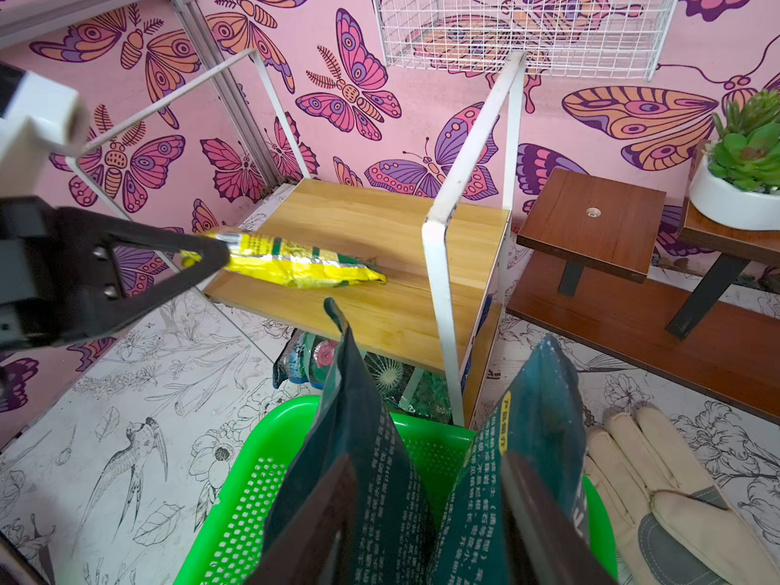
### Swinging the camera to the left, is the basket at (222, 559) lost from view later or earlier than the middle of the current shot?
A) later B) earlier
A

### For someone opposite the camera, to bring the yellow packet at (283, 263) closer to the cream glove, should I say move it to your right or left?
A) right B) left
B

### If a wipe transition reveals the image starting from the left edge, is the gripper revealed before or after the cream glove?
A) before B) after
A

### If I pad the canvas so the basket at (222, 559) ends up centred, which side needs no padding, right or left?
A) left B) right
B

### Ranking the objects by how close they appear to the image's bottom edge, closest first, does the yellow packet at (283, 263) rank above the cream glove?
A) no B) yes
A

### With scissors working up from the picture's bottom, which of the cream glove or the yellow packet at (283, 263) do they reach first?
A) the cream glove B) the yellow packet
A

